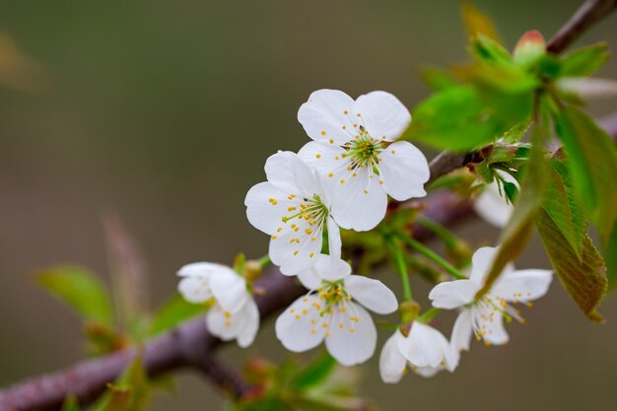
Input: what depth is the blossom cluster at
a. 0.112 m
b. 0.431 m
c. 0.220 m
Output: c
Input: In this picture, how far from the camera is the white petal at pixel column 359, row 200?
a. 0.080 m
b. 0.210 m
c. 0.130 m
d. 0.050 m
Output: b
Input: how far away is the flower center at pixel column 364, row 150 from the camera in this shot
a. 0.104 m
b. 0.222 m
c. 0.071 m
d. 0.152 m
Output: b
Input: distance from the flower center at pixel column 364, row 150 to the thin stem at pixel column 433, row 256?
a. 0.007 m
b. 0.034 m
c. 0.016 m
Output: b
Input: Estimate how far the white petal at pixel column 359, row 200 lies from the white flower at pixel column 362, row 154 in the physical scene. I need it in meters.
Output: 0.016 m.
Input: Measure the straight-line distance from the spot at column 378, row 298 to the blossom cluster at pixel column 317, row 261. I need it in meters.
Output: 0.017 m.
